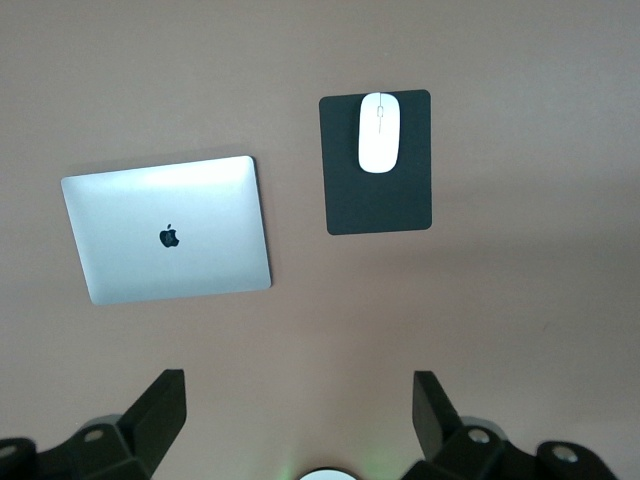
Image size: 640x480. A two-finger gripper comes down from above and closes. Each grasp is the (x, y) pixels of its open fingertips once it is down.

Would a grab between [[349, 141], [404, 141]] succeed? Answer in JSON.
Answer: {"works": true}

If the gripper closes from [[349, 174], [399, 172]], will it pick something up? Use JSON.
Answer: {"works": false, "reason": "slips"}

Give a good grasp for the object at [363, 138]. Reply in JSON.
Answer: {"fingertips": [[351, 133], [403, 134]]}

